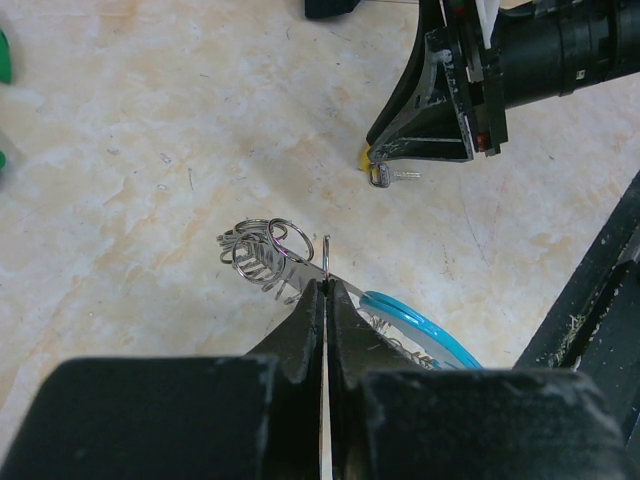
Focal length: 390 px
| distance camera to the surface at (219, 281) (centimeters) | 28 |
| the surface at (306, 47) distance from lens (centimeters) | 39 |
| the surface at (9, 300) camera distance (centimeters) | 24 |
